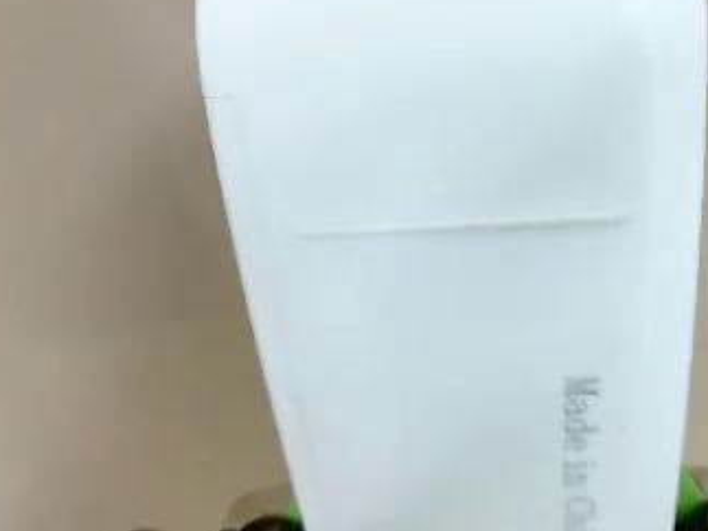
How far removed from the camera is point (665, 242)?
7.3cm

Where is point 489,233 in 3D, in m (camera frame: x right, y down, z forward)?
(0.013, -0.003, 0.074)

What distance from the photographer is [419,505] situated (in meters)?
0.092

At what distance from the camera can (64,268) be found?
257 millimetres

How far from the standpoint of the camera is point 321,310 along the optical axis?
0.082 metres

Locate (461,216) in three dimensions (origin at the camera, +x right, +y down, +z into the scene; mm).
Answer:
(10, -5, 74)

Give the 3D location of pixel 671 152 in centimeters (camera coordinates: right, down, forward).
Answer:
(2.9, -1.0, 6.9)

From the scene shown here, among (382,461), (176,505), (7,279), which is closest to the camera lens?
(382,461)

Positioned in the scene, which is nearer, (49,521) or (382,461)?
(382,461)

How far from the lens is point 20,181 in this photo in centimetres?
24.9

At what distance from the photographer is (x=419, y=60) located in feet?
0.222

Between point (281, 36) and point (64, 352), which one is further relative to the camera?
point (64, 352)

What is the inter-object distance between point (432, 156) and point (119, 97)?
200 mm

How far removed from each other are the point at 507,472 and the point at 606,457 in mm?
11

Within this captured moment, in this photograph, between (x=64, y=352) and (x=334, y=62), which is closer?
(x=334, y=62)

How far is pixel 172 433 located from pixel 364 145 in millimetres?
224

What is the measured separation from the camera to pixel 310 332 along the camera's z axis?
0.274 feet

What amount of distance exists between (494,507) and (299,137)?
0.049 m

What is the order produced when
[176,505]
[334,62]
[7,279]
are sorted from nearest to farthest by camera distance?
[334,62]
[7,279]
[176,505]

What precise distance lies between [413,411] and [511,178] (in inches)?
1.14

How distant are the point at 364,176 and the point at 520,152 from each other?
1.5 centimetres

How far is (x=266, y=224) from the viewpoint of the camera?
0.078m

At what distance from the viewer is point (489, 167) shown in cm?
7.1
